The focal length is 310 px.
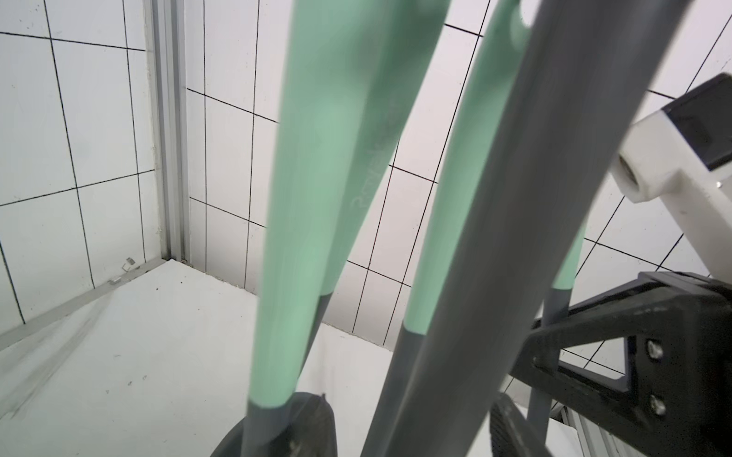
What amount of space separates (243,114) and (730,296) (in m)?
0.520

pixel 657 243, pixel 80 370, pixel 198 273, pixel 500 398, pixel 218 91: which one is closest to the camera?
pixel 500 398

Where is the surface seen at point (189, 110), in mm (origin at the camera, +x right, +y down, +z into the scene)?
(-258, -165, 504)

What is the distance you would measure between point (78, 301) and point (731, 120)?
0.620 m

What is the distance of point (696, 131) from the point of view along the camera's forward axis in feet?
0.362

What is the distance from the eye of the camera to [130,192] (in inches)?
20.80

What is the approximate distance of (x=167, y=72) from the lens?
47.9 centimetres

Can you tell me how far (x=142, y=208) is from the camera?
1.822ft

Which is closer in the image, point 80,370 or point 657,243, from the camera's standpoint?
point 657,243

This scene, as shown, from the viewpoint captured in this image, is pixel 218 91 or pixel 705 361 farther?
pixel 218 91

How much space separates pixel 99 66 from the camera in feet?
1.415

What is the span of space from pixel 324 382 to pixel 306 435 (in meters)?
0.364

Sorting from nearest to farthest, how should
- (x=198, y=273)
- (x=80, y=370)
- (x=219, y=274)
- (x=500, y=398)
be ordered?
(x=500, y=398) < (x=80, y=370) < (x=198, y=273) < (x=219, y=274)

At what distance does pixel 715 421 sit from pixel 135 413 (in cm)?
45.2

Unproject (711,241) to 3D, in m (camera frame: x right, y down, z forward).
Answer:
(0.142, 0.005, 0.111)

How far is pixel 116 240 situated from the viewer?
1.749 feet

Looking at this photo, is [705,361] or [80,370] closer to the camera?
[705,361]

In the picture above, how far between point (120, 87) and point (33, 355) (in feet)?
1.033

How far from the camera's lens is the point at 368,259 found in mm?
501

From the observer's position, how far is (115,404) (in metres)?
0.352

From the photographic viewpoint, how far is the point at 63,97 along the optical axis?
1.346 feet

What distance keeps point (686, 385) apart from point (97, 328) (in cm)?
54.5

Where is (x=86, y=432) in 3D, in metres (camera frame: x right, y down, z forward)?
(-0.259, 0.179, 0.328)
